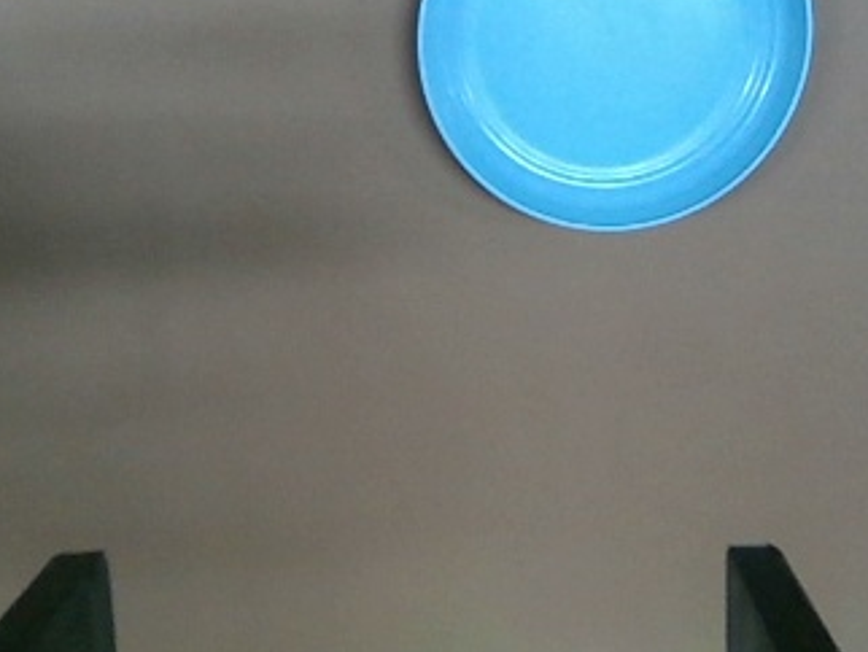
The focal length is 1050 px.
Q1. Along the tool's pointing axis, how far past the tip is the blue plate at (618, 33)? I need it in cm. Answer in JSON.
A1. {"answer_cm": 39}

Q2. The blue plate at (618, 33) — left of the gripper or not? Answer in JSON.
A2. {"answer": false}

